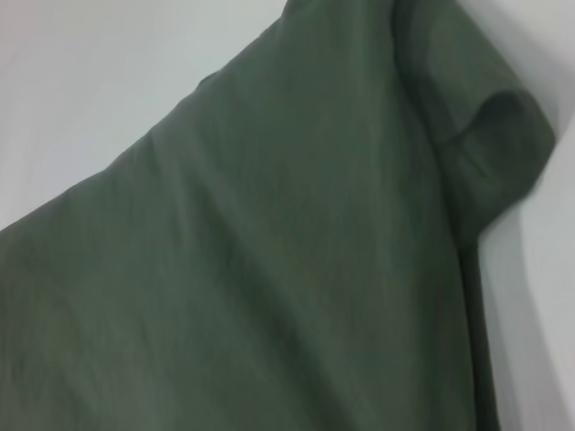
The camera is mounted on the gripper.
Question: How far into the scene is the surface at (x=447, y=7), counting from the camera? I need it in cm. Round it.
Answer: roughly 25 cm

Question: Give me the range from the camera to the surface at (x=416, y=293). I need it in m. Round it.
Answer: roughly 0.22 m

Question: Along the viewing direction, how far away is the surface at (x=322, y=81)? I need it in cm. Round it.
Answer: roughly 28 cm

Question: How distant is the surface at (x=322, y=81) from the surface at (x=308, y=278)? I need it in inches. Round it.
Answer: roughly 3 in

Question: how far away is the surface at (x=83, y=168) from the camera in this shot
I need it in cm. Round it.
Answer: roughly 56 cm

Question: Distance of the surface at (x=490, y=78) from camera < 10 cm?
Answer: no

